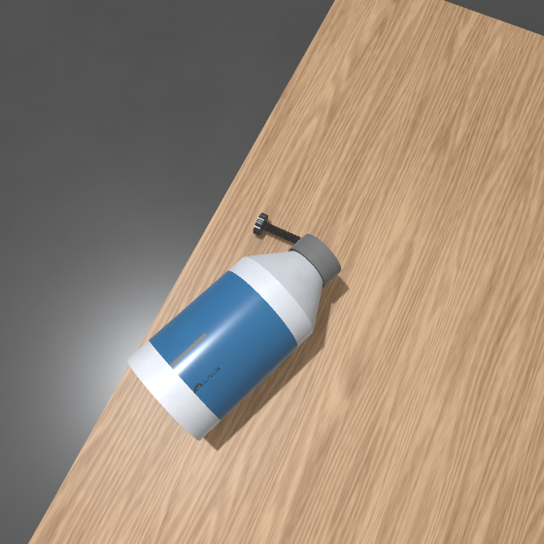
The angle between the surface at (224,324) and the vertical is 88°.
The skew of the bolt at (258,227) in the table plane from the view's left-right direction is 26°.
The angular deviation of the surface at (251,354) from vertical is 52°.
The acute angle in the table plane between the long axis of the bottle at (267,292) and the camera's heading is 47°.
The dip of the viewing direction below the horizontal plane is 71°.
